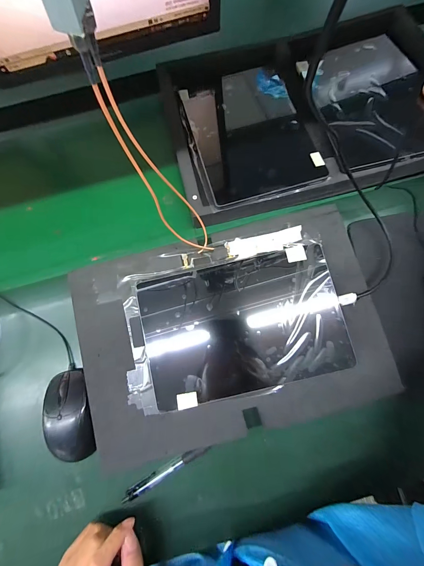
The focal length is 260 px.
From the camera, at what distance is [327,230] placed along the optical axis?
0.363 meters

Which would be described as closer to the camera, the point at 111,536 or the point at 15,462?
the point at 111,536

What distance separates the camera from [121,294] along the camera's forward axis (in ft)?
1.137

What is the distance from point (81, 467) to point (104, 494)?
0.045 meters

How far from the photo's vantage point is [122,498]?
0.317 meters

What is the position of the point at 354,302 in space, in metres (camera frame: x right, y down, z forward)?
(0.187, 0.026, 0.337)

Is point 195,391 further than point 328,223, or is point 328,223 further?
point 328,223

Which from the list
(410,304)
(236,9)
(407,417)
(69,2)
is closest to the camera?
(69,2)

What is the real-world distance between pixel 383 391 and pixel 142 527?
344 mm

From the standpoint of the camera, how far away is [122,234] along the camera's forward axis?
408mm

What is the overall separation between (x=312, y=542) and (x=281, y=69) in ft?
2.179

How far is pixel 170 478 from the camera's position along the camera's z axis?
324 mm

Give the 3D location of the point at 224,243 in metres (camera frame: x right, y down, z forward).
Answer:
(0.017, -0.055, 0.359)

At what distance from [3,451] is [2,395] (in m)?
0.071

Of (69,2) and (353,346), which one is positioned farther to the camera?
(353,346)

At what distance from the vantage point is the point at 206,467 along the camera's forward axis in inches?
12.77

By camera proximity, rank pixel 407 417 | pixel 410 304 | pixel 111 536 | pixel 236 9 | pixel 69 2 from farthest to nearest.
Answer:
pixel 236 9, pixel 410 304, pixel 407 417, pixel 111 536, pixel 69 2

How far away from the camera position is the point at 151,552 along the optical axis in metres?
0.318

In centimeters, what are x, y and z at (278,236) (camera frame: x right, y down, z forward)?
(9.2, -6.5, 35.5)

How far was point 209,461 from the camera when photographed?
0.325m

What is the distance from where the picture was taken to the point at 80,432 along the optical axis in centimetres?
32.0

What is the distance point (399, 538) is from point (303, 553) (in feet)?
0.331

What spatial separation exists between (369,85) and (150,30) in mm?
357
